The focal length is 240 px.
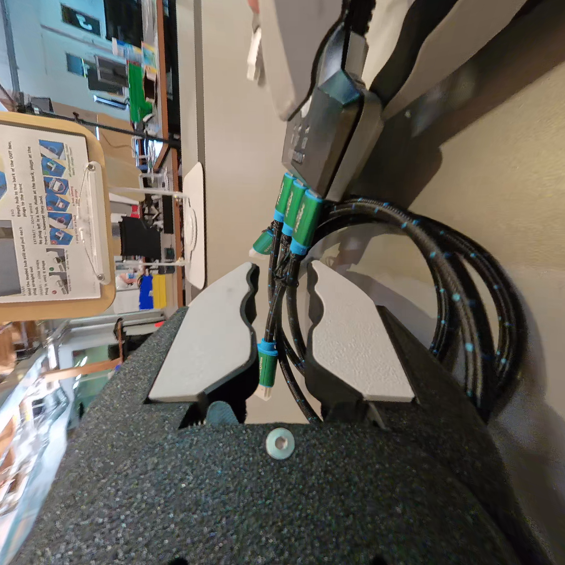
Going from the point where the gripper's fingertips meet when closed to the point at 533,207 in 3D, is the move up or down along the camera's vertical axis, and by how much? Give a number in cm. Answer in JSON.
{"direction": "up", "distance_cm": 1.7}

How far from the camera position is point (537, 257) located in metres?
0.084

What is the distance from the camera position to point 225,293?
0.330ft

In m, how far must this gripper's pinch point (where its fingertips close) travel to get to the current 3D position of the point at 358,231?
0.053

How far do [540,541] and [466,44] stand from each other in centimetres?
17.7

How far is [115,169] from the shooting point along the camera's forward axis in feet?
5.000

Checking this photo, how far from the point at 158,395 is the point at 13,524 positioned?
7.309m

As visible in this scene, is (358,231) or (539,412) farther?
(358,231)

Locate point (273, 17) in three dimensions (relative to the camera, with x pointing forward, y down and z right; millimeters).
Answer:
(68, -76, -3)

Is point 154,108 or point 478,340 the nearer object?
point 478,340

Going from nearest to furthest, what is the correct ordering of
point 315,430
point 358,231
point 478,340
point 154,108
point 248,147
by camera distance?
point 315,430
point 478,340
point 358,231
point 248,147
point 154,108

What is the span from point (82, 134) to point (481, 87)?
1.817 feet

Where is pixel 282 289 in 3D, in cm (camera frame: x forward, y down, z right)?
(14.8, 0.4, 0.0)

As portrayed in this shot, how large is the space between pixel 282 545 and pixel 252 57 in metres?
0.318

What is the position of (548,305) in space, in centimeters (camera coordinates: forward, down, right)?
(8.2, 0.8, 9.2)

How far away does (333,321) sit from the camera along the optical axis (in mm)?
86

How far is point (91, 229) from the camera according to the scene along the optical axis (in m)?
0.432

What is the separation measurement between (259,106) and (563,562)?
1.108ft

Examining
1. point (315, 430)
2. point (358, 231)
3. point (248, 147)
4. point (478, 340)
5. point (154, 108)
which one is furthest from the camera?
point (154, 108)

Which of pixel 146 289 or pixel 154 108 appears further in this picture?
pixel 146 289

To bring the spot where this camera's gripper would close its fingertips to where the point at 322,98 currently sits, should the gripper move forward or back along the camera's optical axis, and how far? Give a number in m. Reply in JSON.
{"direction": "back", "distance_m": 0.048}

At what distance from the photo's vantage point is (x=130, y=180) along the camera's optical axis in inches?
61.61

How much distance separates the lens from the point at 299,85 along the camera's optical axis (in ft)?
0.276

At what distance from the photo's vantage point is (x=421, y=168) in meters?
0.114

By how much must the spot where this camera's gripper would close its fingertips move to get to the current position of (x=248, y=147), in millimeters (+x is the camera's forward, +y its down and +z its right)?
(120, -140, -37)

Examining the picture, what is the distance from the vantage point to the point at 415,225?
97mm
